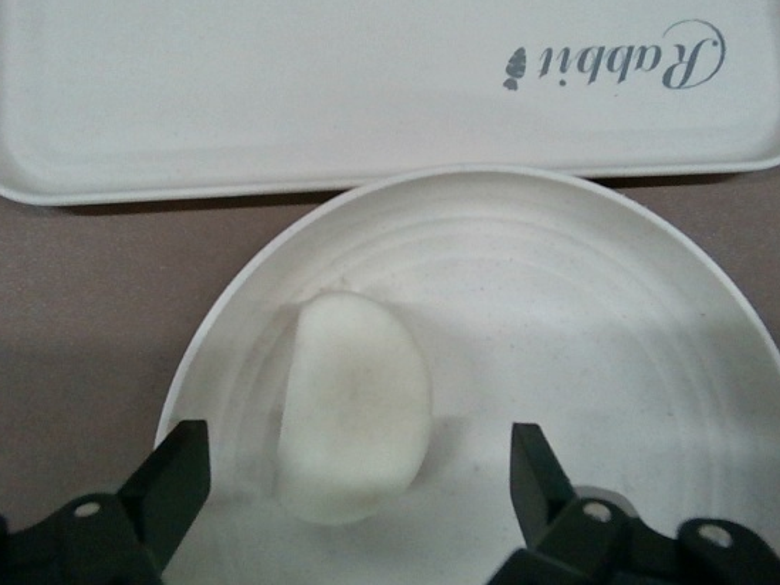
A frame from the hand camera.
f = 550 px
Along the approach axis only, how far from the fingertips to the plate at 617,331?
Around 2.3 centimetres
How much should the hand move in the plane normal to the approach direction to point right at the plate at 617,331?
Right 8.5 centimetres and up 3.3 centimetres
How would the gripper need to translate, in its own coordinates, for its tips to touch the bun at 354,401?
Left 0.1 centimetres, up 2.0 centimetres and back 0.7 centimetres
